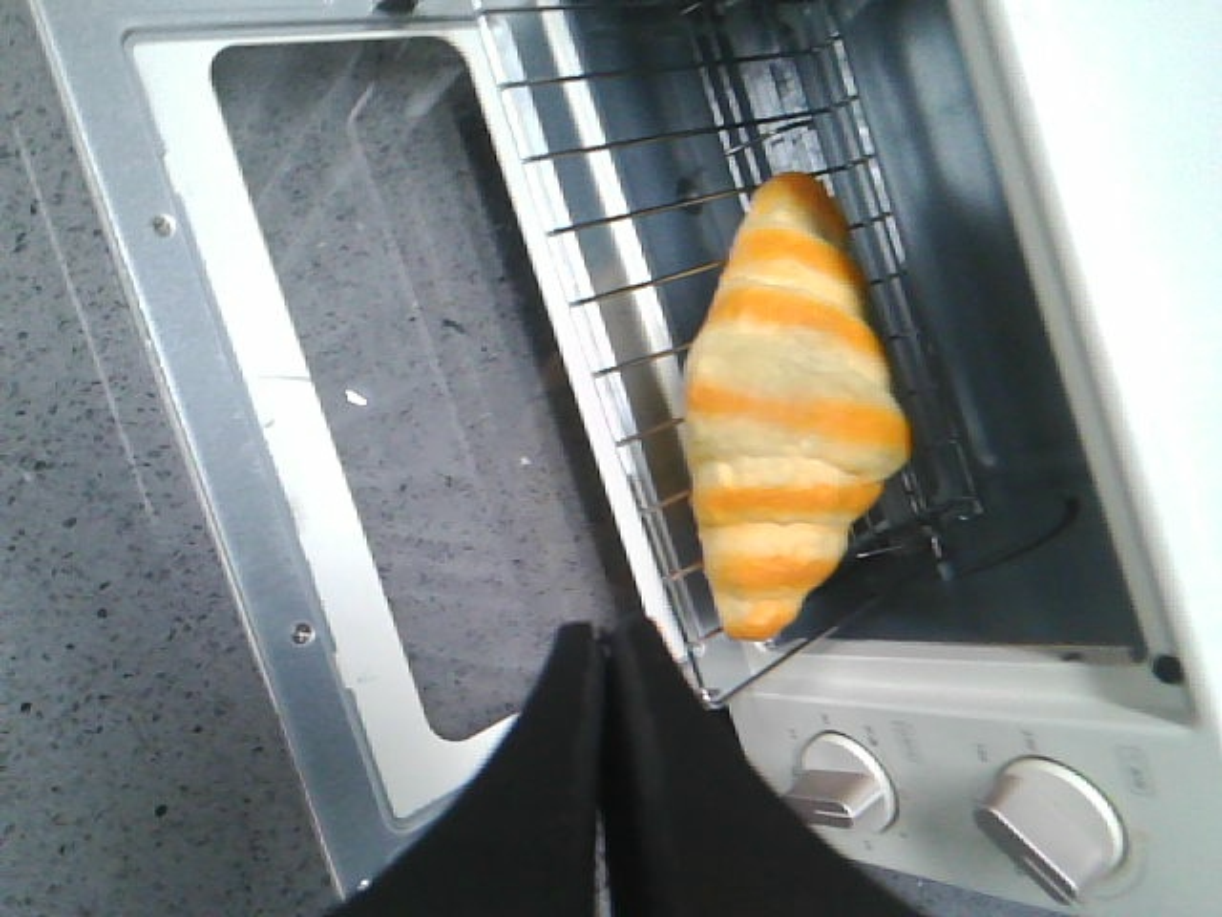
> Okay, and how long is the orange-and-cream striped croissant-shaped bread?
14.0 cm
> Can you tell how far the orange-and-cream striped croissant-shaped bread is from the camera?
29.2 cm
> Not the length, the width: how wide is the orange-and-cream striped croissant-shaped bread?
6.8 cm
